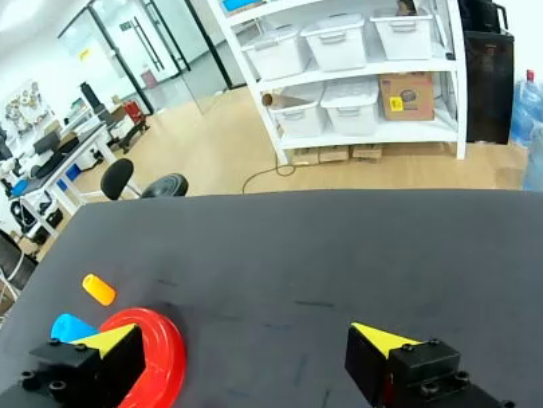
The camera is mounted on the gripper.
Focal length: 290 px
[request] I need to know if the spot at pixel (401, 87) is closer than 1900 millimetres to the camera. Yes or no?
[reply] yes
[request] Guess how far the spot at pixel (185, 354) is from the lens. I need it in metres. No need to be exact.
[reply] 0.29 metres
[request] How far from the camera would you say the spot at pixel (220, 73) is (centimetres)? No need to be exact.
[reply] 347 centimetres
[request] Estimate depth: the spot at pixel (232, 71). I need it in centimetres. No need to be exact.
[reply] 345 centimetres
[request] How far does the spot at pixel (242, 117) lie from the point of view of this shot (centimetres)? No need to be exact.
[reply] 265 centimetres
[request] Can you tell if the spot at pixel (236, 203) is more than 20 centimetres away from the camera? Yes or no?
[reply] yes
